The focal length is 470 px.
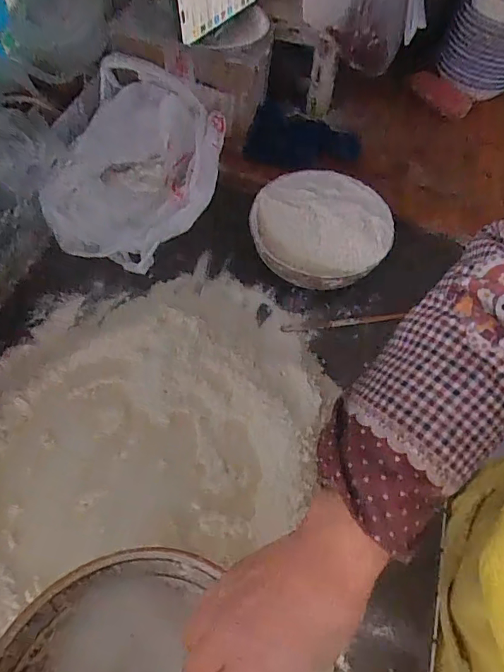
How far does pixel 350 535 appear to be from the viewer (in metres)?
0.277

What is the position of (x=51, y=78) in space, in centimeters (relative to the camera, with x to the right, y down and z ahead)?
(-26.6, -34.2, 61.8)

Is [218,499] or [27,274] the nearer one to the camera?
[218,499]

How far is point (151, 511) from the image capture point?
1.534 feet

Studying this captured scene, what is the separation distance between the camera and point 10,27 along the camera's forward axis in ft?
2.190

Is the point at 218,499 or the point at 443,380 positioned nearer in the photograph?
the point at 443,380

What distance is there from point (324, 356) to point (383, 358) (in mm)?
269

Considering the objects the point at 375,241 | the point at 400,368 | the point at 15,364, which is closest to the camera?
the point at 400,368

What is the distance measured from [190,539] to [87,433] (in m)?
0.155

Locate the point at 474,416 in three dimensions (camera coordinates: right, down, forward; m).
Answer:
(0.133, 0.048, 0.278)

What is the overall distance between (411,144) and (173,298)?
499 millimetres

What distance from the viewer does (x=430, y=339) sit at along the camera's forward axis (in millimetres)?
300

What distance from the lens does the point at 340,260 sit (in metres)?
0.599

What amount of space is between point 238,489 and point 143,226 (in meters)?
0.360

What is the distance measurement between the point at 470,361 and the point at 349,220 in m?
0.367

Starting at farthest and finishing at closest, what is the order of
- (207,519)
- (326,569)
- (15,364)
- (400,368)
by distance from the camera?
(15,364) > (207,519) > (400,368) > (326,569)

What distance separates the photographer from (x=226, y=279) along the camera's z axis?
63.5 cm

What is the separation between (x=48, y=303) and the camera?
1.957ft

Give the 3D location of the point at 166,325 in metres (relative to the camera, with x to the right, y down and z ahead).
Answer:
(-0.104, -0.013, 0.563)

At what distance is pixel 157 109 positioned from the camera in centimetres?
64.5

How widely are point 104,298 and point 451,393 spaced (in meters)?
0.461

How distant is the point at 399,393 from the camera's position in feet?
0.959

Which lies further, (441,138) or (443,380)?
(441,138)
